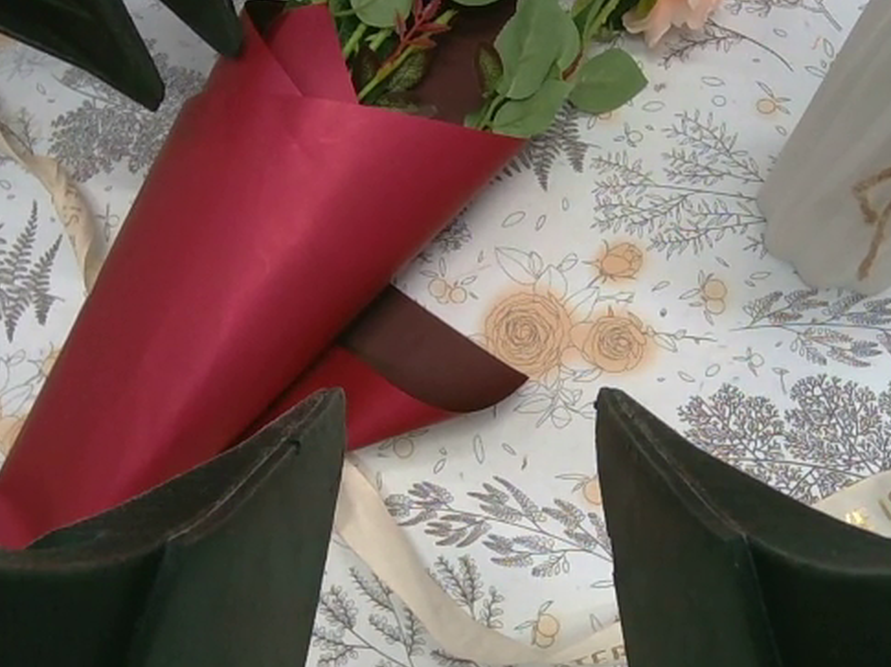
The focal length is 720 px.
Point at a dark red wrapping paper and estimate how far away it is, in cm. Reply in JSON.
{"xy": [287, 197], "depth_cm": 30.1}
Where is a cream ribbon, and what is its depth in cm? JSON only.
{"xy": [888, 504], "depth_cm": 29.2}
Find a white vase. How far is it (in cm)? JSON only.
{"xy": [871, 111], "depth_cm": 21.4}
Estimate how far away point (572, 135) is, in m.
0.36
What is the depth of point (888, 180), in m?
0.22
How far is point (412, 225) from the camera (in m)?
0.31
